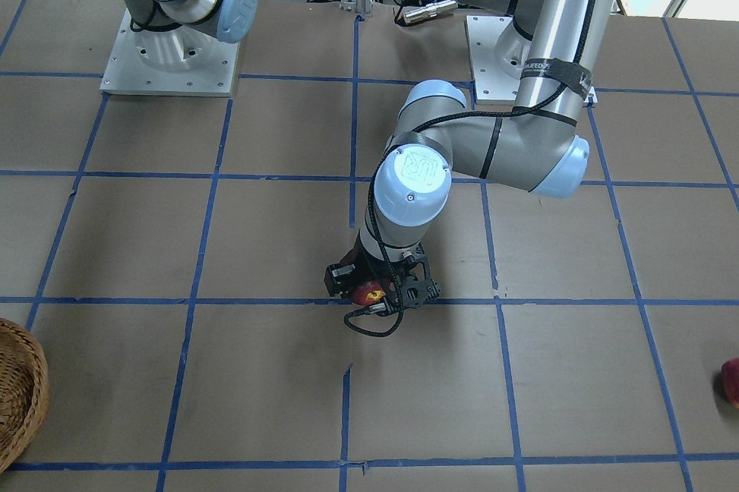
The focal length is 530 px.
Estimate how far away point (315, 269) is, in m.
0.878
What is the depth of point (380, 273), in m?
0.654
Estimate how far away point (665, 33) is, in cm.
121.4
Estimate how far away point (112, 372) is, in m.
0.780
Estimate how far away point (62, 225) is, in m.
0.899
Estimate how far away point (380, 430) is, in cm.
75.8
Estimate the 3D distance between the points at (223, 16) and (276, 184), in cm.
29.3
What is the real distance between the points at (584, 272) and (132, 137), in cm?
85.5
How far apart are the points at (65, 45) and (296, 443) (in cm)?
94.0
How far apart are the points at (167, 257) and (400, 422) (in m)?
0.462
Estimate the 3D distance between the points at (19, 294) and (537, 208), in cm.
86.8
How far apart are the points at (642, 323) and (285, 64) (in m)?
0.834
